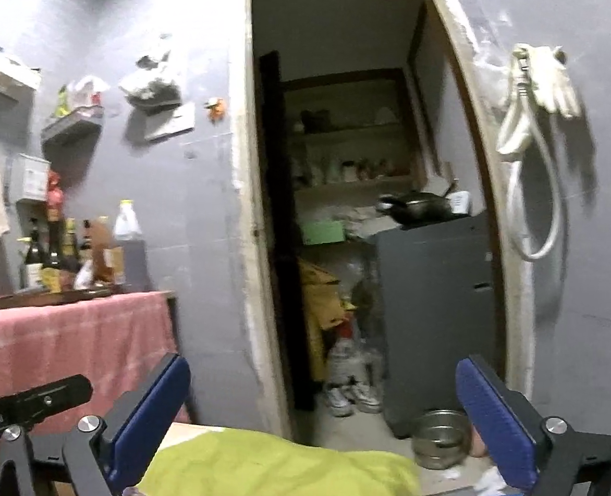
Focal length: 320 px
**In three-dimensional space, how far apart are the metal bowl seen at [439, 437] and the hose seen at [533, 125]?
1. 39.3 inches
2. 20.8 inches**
1

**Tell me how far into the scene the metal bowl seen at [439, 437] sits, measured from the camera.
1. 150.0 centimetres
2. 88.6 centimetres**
2

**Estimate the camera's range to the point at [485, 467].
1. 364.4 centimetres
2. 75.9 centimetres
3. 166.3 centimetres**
2

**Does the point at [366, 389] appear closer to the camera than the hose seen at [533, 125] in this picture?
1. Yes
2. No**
2

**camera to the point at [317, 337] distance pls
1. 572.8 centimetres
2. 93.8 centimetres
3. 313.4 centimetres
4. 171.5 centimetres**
4

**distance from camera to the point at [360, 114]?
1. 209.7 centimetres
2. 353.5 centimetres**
1

